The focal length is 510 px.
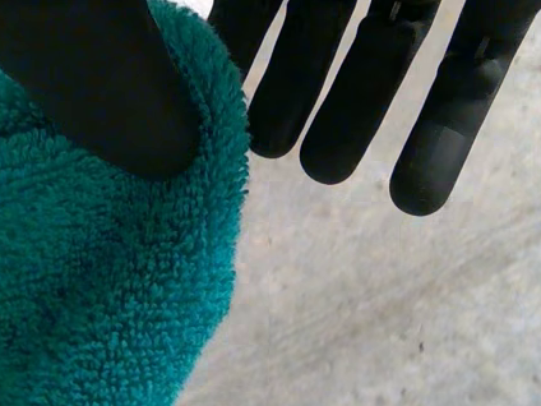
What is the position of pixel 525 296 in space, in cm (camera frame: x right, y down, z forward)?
(29.9, 11.0, 59.1)

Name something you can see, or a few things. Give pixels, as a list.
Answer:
- towel (14, 331)

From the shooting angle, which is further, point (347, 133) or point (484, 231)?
point (484, 231)

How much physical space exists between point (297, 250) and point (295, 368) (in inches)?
6.03

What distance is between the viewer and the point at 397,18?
147 millimetres

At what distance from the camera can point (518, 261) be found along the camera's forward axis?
610 mm

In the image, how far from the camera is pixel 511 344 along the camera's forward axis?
57.5 cm

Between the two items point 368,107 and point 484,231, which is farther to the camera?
point 484,231

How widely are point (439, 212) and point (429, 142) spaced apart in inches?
21.80

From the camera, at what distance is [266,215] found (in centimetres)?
72.4

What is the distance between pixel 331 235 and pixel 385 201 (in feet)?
0.288

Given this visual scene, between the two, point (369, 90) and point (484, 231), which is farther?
point (484, 231)

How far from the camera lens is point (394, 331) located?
2.016ft

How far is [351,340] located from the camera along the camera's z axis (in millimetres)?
623

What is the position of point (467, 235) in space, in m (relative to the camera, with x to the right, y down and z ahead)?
(0.249, 0.041, 0.638)

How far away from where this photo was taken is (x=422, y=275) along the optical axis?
2.076 feet

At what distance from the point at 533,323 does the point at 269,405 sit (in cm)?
32.4

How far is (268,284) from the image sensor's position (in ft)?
2.231
